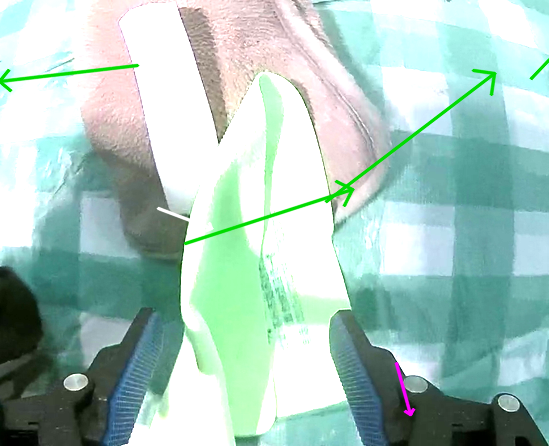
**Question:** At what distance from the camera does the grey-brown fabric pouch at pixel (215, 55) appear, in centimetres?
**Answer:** 9.6

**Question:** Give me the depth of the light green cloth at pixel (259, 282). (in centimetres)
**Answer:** 13.1

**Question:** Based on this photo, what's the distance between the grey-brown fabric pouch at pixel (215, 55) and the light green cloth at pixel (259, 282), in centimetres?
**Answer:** 8.4

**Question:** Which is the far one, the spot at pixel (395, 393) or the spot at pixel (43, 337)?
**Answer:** spot at pixel (43, 337)

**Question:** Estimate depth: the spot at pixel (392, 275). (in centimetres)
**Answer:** 13.5

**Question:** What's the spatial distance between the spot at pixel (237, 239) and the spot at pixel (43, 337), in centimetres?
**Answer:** 13.0

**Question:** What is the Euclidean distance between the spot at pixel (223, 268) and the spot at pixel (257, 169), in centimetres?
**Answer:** 3.5

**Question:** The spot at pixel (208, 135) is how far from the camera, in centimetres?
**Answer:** 9.8

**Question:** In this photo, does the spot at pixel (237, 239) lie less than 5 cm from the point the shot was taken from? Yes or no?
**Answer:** no

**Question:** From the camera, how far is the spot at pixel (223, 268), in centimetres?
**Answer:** 11.4

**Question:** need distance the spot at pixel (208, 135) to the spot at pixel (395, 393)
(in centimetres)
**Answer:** 8.8

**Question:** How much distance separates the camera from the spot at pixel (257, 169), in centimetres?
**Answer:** 10.5

